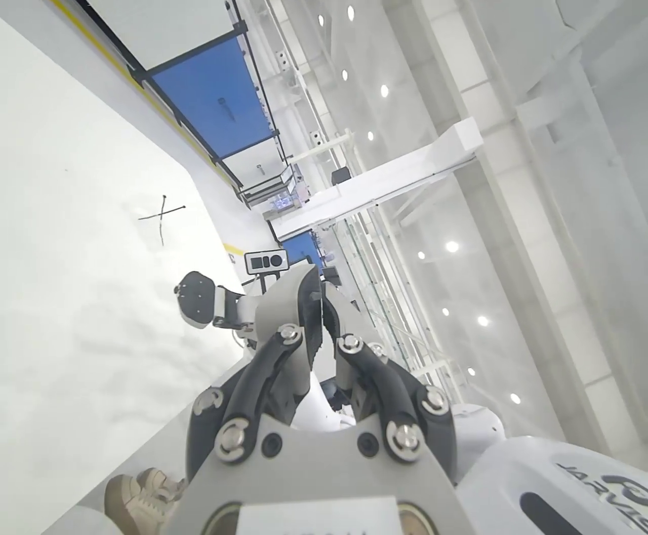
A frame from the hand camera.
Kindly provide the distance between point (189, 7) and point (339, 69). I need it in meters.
The distance is about 3.92 m.
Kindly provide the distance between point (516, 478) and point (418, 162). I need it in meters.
The distance is about 3.49 m.
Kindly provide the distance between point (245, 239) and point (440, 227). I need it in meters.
The distance is about 3.20 m.
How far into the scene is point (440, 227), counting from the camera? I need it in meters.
The depth is 3.83 m.
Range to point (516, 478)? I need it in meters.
0.24 m, roughly.
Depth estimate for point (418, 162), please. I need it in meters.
3.05 m, roughly.
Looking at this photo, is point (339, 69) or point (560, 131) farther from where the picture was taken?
That would be point (339, 69).
